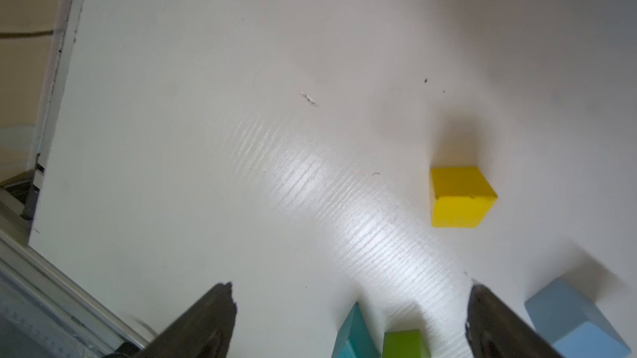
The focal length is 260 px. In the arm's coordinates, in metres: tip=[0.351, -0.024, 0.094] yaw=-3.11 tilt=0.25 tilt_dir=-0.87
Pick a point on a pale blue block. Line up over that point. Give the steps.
Pale blue block: pixel (569, 320)
Spot straight below the gripper: (370, 196)
Error right in the picture ≈ 0.114 m
Error up in the picture ≈ -0.050 m
Picture right, in the arm's axes = (cos(yaw), sin(yaw)) = (cos(-3.11), sin(-3.11)) = (-1.000, -0.032)
Picture up, in the arm's axes = (-sin(yaw), cos(yaw)) = (0.032, -1.000)
Move = error right × picture right + error up × picture up = 0.114 × (-1.000, -0.032) + (-0.050) × (0.032, -1.000) = (-0.116, 0.046) m
Goal = tip + move = (0.351, -0.024) + (-0.116, 0.046) = (0.235, 0.022) m
Distance to move = √((-0.116)² + 0.046²) = 0.125 m
Lined up before the move (within 0.02 m)? 0.125 ≥ 0.02, so no
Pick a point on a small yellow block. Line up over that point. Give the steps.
Small yellow block: pixel (462, 193)
Spot straight below the gripper: (370, 196)
Error right in the picture ≈ 0.051 m
Error up in the picture ≈ 0.018 m
Picture right, in the arm's axes = (cos(yaw), sin(yaw)) = (cos(-3.11), sin(-3.11)) = (-1.000, -0.032)
Picture up, in the arm's axes = (-sin(yaw), cos(yaw)) = (0.032, -1.000)
Move = error right × picture right + error up × picture up = 0.051 × (-1.000, -0.032) + 0.018 × (0.032, -1.000) = (-0.050, -0.020) m
Goal = tip + move = (0.351, -0.024) + (-0.050, -0.020) = (0.301, -0.044) m
Distance to move = √((-0.050)² + (-0.020)²) = 0.054 m
Lined up before the move (within 0.02 m)? 0.054 ≥ 0.02, so no
